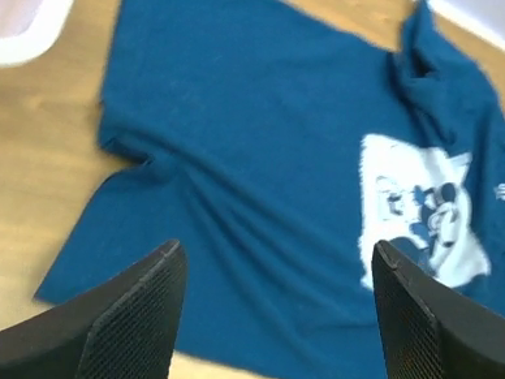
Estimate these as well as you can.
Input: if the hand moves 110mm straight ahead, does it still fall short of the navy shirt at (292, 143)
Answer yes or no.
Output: yes
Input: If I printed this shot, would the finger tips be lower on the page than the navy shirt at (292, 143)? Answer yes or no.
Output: yes
